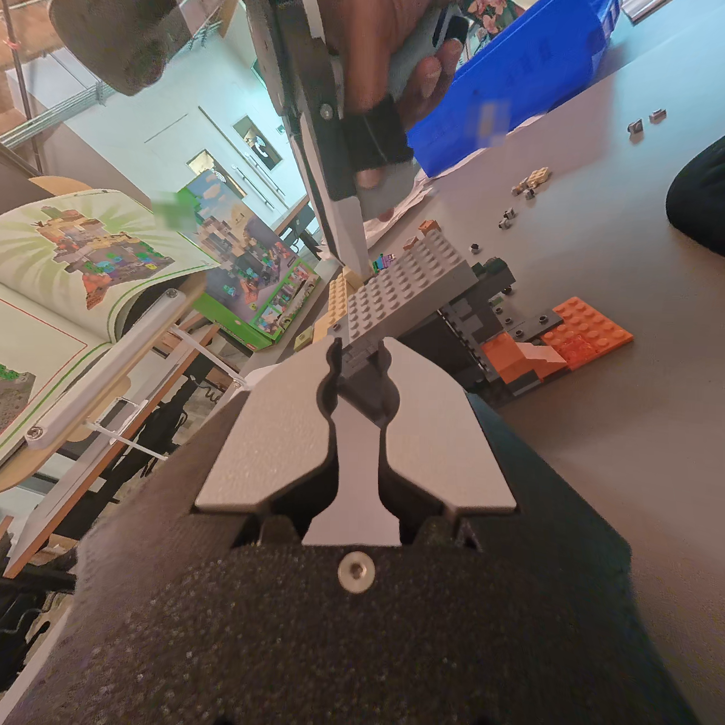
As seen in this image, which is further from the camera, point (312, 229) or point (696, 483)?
point (312, 229)

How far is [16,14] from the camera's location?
287.6 cm

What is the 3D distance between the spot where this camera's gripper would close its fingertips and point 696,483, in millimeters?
140

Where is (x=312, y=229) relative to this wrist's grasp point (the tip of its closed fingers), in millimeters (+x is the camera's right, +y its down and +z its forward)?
(-800, -2139, 4767)

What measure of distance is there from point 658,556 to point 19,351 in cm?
49.8

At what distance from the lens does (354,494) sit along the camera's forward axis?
21.8 centimetres

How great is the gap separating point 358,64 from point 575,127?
0.33 meters

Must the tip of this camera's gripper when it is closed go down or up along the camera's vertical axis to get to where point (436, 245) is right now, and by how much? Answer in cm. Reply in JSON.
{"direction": "up", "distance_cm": 4.8}

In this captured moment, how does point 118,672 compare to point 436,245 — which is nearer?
point 118,672

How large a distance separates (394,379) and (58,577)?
2.13 metres

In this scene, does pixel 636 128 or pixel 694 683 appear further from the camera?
pixel 636 128

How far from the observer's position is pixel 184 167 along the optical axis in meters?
4.39

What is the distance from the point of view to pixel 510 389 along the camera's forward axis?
176 mm

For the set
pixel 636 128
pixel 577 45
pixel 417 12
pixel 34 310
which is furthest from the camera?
pixel 577 45

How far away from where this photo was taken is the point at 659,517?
114mm

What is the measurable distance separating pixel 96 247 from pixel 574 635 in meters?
0.47

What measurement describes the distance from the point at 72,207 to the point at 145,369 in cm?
395.6

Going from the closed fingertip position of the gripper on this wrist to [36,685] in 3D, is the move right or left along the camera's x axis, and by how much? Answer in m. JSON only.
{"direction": "left", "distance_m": 0.042}

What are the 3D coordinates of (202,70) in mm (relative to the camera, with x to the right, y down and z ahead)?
(-2419, -4419, 4602)

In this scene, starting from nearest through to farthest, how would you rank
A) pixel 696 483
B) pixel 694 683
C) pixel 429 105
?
pixel 694 683 → pixel 696 483 → pixel 429 105

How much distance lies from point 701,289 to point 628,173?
14.5 centimetres

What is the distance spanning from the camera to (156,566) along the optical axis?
5.2cm

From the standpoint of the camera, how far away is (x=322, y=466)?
0.231ft

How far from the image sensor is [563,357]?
0.17 meters

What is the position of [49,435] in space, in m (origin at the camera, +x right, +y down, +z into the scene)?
(-0.305, 0.071, 0.297)

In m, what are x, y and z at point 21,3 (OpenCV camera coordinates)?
(-3.217, -3.388, 2.872)

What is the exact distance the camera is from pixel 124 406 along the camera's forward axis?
1483 mm
